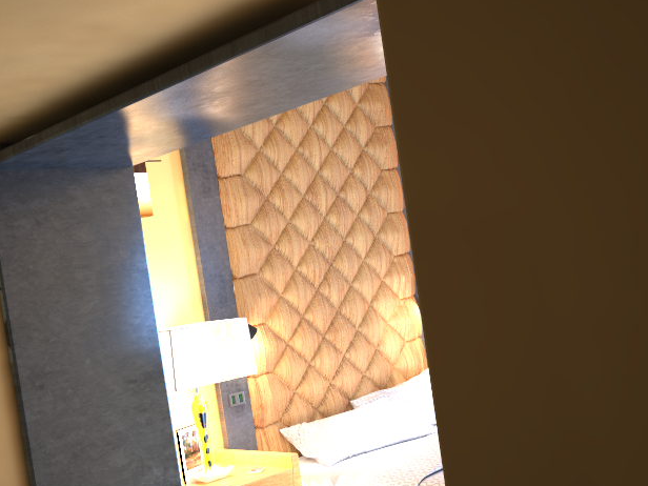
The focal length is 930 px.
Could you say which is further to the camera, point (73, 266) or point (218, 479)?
point (218, 479)

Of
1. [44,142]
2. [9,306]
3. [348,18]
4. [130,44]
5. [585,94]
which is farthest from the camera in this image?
[9,306]

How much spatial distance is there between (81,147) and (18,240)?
1.53 feet

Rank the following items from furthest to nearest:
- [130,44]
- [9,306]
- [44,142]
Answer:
[9,306] → [44,142] → [130,44]

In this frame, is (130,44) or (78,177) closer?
(130,44)

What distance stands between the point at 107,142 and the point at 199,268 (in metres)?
2.24

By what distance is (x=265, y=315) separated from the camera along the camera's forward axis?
552cm

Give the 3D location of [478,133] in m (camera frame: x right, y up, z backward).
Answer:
(0.17, 0.12, -1.03)

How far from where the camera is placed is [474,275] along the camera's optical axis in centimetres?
105

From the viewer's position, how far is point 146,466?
357cm

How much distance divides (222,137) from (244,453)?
71.3 inches

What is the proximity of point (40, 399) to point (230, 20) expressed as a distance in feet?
5.64

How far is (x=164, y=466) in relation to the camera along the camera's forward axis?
3.62 m

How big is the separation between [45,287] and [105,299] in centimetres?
24

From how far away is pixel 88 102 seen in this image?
2.91 m

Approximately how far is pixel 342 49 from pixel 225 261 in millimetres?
3218

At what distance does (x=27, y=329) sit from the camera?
334cm

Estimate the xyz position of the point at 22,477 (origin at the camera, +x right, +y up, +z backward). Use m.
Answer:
(-1.06, -0.83, -3.29)

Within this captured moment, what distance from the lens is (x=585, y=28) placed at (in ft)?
3.02

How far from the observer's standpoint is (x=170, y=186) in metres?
5.29

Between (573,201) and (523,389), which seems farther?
(523,389)

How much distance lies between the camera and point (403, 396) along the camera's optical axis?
234 inches

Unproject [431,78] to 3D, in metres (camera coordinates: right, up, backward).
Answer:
(0.12, 0.19, -1.07)
